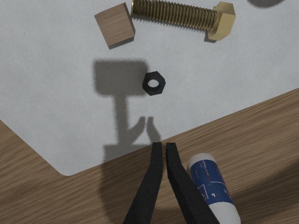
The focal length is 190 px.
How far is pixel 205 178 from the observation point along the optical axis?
0.283 meters

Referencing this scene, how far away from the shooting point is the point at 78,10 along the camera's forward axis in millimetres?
204

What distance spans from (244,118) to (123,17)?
8.63 inches

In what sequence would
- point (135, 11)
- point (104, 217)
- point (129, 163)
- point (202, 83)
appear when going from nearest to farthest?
point (135, 11), point (202, 83), point (129, 163), point (104, 217)

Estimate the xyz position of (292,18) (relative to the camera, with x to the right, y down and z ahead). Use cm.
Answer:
(16.0, -10.4, 21.6)

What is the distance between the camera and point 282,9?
8.31 inches

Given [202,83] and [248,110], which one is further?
[248,110]

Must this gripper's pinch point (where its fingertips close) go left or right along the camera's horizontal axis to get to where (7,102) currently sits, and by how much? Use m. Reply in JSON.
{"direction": "left", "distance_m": 0.201}

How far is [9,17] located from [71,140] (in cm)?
17.4

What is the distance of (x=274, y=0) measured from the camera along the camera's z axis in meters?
0.206

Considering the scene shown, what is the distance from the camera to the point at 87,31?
21.6 centimetres

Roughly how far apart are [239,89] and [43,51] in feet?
0.819

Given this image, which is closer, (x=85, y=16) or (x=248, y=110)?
(x=85, y=16)

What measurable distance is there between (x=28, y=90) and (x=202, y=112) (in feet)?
0.775

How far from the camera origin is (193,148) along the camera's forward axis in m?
0.318

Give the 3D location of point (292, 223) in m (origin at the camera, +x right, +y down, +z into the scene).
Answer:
(0.338, 0.263, 0.458)

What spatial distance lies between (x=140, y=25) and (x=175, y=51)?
50 millimetres

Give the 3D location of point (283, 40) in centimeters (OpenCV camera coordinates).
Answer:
(15.8, -8.5, 22.8)

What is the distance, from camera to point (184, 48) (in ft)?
0.752

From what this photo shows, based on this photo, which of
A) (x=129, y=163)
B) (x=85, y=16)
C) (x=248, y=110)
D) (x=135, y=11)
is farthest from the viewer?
(x=129, y=163)

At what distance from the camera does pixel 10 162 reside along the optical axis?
320 mm

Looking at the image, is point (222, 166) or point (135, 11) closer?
point (135, 11)

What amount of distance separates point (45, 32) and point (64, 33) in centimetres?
2.0

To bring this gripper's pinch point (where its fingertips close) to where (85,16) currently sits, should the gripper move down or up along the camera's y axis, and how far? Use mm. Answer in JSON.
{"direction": "up", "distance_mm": 130}

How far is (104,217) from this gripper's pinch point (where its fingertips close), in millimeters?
356

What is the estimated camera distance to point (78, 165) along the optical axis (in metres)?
0.328

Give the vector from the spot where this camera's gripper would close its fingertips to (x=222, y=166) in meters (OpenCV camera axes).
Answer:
(0.120, 0.069, 0.199)
